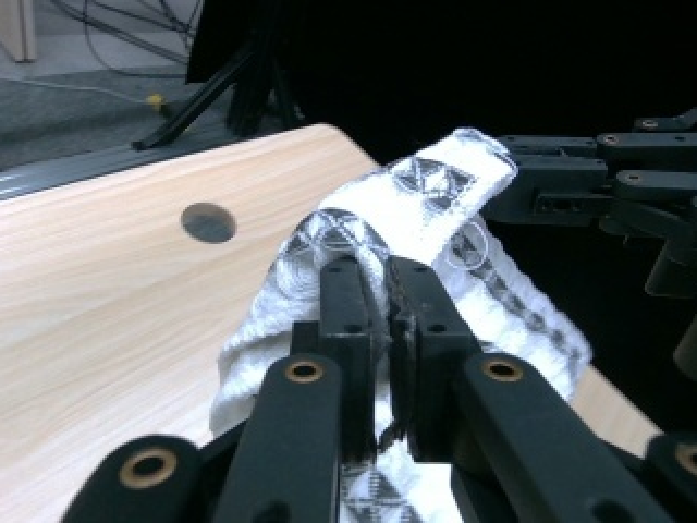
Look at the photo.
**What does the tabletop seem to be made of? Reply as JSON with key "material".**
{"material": "wood"}

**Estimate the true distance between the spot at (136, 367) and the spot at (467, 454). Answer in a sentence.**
Taking depth into account, the spot at (136, 367) and the spot at (467, 454) are 297 mm apart.

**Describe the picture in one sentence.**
A black robot gripper holds a white cloth with dark geometric patterns over a light wood-look table, with another black robot arm on the right and cables on the floor in the background.

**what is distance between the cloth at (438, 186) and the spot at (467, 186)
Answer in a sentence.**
The vector from the cloth at (438, 186) to the spot at (467, 186) has a length of 11 mm.

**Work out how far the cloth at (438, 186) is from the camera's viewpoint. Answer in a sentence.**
The estimated depth of the cloth at (438, 186) from the camera is 137 mm.

